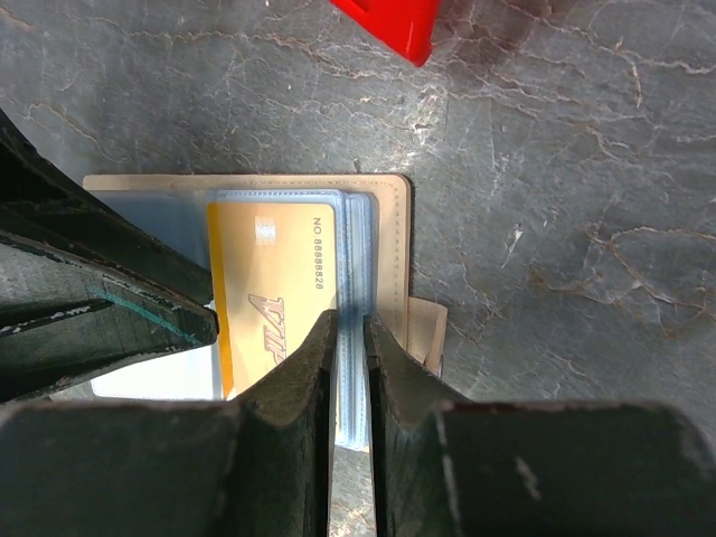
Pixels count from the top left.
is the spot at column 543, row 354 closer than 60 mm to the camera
no
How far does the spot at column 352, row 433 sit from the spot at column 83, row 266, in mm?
106 mm
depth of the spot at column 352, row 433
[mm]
163 mm
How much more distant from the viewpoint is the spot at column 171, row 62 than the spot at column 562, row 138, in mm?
50 mm
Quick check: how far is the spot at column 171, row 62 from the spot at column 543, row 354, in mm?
174 mm
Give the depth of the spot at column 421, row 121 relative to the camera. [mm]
137 mm
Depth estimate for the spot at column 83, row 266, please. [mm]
128 mm
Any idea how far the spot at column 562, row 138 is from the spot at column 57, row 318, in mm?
158 mm
